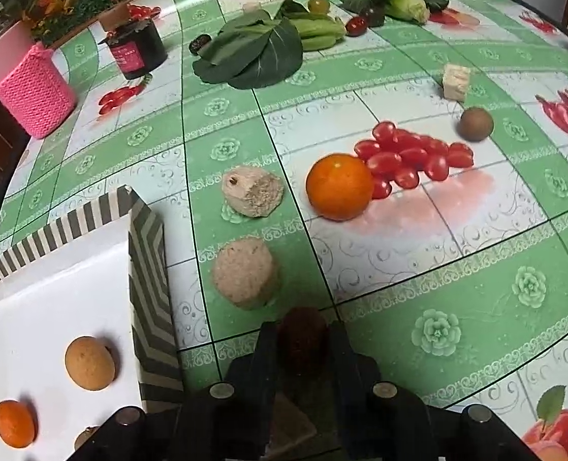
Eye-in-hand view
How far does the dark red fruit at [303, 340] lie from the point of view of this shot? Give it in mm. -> Approximately 114 millimetres.
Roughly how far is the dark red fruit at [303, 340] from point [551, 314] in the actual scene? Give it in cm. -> Estimated: 12.3 centimetres.
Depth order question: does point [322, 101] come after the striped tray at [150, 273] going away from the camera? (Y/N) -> Y
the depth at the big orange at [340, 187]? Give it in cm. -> I'd say 13.6 centimetres.
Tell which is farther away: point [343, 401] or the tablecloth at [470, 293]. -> Probably the tablecloth at [470, 293].
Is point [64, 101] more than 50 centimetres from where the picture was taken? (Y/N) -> N
